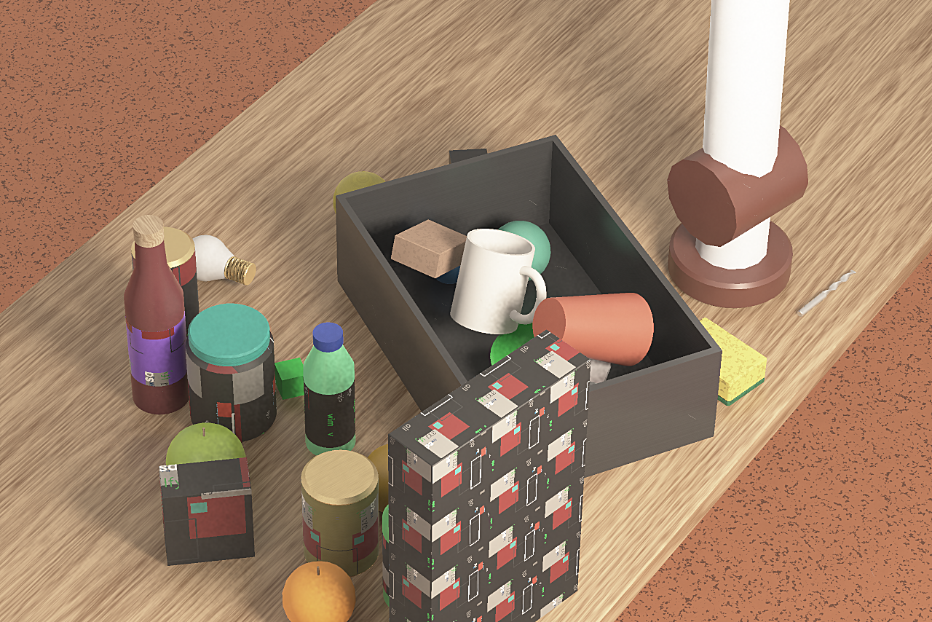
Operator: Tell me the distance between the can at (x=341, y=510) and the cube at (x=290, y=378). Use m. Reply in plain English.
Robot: 0.27 m or so.
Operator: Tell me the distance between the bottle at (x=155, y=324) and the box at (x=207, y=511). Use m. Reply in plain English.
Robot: 0.22 m or so.
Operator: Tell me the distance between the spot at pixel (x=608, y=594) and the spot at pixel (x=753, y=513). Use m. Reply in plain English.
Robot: 1.19 m or so.
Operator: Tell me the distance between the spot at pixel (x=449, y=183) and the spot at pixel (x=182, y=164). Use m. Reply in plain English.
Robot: 0.35 m or so.
